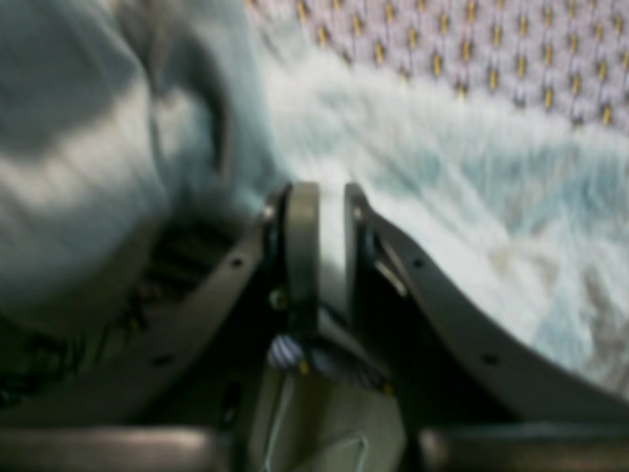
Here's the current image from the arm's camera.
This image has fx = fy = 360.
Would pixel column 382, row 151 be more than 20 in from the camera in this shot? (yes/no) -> No.
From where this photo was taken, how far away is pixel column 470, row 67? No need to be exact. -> 23 cm.
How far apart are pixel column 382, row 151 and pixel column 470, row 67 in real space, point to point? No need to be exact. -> 12 cm.
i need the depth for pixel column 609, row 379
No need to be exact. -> 15 cm.
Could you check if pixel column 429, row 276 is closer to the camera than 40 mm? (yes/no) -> No.
